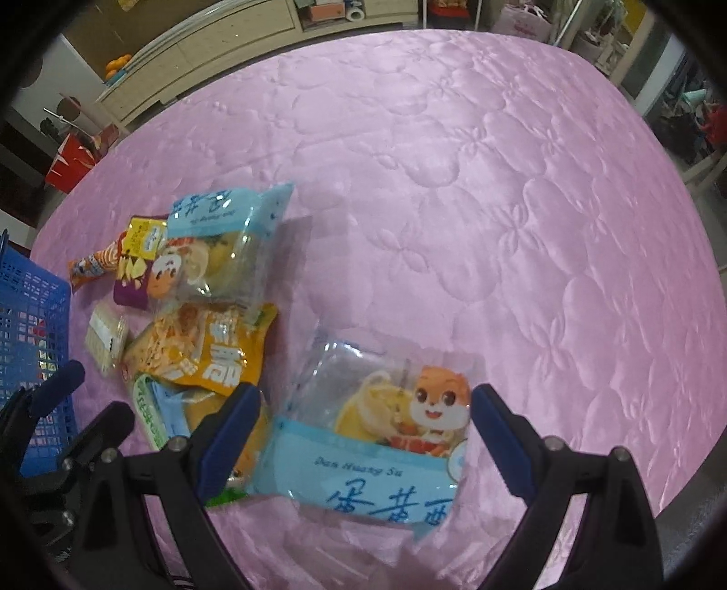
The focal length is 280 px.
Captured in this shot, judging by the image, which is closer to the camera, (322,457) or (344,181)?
(322,457)

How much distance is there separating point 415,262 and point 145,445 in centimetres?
23.4

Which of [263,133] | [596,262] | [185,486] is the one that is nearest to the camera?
[185,486]

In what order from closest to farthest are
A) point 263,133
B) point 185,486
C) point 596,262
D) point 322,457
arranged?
point 185,486, point 322,457, point 596,262, point 263,133

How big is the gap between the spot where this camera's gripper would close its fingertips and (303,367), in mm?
36

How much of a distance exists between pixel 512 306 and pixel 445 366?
0.05 metres

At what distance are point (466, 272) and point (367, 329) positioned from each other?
6.2cm

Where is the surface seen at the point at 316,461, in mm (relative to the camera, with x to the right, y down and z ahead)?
(-20, 63, 102)

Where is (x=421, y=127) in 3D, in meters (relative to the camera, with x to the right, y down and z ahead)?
(0.041, -0.132, 0.168)

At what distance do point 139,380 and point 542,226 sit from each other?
11.24 inches

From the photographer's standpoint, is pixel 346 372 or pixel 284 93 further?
pixel 284 93

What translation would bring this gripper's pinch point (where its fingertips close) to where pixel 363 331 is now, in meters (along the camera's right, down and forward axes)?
(-0.002, -0.025, 0.014)

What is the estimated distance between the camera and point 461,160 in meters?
0.16

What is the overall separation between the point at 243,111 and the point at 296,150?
0.10 m

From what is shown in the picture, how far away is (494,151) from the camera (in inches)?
6.22

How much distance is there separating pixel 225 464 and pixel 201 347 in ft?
0.28

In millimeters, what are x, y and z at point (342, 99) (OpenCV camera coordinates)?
(-18, -174, 182)

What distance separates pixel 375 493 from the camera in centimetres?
9.5

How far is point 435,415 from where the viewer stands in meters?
0.10

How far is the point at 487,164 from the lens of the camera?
0.513ft

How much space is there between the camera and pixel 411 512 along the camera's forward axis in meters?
0.09

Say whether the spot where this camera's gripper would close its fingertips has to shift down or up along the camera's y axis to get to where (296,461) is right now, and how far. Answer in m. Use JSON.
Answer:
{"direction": "down", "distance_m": 0.028}

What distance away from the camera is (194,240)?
13.2 centimetres

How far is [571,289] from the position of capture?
0.14m

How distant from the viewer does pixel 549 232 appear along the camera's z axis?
14.3 centimetres

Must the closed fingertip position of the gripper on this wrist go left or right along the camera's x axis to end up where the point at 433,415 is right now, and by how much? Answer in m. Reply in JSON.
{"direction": "right", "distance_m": 0.027}

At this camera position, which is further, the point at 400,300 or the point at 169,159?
the point at 169,159
